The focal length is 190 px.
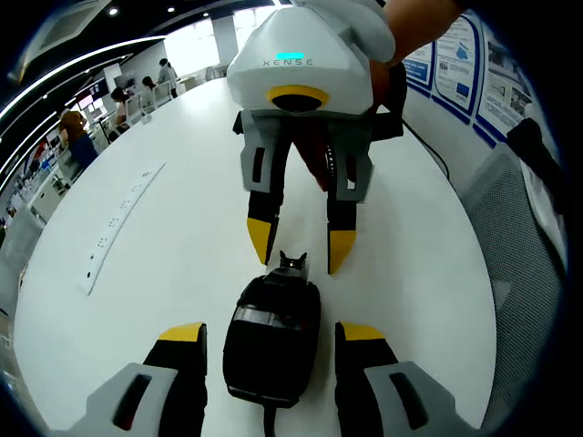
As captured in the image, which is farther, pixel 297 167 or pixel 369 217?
pixel 297 167

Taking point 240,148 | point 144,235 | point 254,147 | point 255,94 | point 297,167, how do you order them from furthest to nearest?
point 240,148 > point 297,167 > point 144,235 > point 254,147 > point 255,94

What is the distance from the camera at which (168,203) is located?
0.260 m

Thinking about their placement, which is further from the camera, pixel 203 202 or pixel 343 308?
pixel 203 202

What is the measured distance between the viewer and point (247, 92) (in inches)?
2.83

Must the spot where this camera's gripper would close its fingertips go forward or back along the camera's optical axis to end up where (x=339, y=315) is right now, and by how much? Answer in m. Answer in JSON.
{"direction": "forward", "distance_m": 0.039}

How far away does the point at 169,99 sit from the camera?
253.7cm

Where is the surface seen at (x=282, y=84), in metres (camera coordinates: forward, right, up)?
(0.063, 0.001, 0.060)

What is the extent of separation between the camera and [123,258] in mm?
205

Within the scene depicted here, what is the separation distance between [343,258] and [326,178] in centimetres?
6.9

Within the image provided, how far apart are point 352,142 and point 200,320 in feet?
0.649

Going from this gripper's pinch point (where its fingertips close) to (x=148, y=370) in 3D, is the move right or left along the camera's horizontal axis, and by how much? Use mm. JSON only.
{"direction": "left", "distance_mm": 52}

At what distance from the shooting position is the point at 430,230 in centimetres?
19.7

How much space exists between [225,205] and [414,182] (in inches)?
11.53

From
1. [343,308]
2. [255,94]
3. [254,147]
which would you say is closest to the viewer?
[255,94]

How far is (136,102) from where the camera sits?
185.8 cm

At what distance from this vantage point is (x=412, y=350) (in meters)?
0.122

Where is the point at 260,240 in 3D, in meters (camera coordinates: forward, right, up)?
(0.167, -0.016, -0.009)

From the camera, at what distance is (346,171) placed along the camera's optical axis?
13.2cm

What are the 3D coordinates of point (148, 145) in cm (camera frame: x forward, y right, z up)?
(43.6, -38.5, 25.0)

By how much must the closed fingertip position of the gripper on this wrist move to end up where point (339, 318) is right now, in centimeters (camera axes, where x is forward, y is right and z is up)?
(3.7, 4.9, -1.9)

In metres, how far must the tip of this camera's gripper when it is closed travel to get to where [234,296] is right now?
0.073

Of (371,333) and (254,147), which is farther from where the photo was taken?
(254,147)

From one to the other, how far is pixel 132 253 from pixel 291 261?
0.214 metres

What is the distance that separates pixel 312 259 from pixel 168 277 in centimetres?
15.8

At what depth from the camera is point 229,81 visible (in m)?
0.064

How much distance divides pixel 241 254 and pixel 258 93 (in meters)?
0.157
